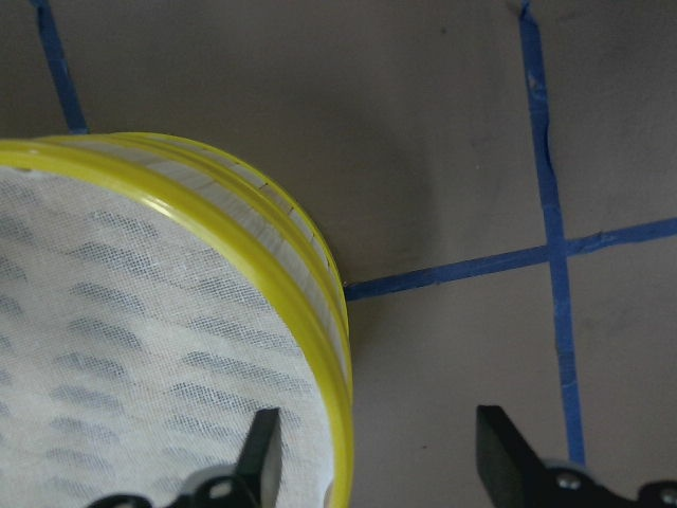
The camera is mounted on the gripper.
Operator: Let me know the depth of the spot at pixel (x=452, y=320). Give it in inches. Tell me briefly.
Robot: That's 11.3 inches.
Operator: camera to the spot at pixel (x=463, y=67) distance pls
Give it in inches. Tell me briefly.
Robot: The spot at pixel (x=463, y=67) sits about 10.0 inches away.
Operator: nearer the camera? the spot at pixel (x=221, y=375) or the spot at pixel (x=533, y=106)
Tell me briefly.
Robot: The spot at pixel (x=221, y=375) is nearer.
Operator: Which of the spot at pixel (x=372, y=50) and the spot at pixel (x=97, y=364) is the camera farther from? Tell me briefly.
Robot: The spot at pixel (x=372, y=50), it's more distant.
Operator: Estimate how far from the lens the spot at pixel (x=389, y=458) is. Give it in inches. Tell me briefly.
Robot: The spot at pixel (x=389, y=458) sits about 12.2 inches away.
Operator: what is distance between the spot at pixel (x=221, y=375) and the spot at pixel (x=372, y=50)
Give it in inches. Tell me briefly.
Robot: Roughly 6.9 inches in a straight line.
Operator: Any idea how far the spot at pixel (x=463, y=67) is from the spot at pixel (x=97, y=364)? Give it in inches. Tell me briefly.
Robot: It comes to 8.8 inches.
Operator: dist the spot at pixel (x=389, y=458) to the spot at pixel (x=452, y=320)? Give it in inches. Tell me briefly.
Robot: They're about 3.9 inches apart.
